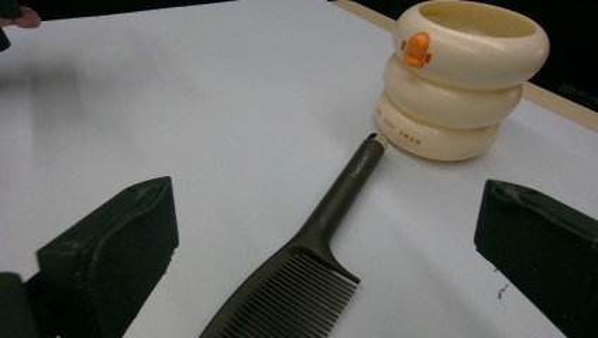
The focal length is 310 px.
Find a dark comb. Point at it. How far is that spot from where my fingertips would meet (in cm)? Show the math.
Where the fingertips would meet: pixel (322, 186), depth ≈ 11.2 cm
Dark comb: pixel (310, 259), depth ≈ 17.1 cm
Forward = object depth - fingertip depth = 17.1 - 11.2 = 5.9 cm
Right of the fingertips ≈ -0.2 cm
Down from the fingertips ≈ 4.5 cm
Straight-line distance = √(forward² + right² + down²) = √(5.9² + (-0.2)² + 4.5²) = 7.4 cm
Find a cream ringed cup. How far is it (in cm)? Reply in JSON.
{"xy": [457, 85], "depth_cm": 20.1}
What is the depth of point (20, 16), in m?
0.205
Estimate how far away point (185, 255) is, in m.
0.181
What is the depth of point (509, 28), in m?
0.230
